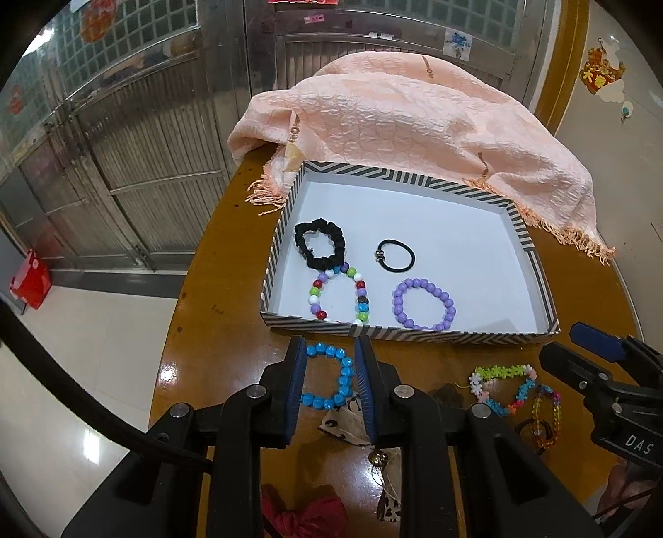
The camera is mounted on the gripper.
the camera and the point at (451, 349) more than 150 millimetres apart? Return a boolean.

true

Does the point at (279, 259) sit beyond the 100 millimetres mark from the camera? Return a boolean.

true

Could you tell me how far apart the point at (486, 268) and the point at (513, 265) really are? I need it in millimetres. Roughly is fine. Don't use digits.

fifty-six millimetres

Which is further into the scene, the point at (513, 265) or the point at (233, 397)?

the point at (513, 265)

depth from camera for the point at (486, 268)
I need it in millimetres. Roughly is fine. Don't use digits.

two hundred eighty-six millimetres

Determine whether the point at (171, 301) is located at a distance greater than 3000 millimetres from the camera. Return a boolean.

false

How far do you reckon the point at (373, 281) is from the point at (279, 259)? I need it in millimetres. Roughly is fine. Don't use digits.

one hundred one millimetres

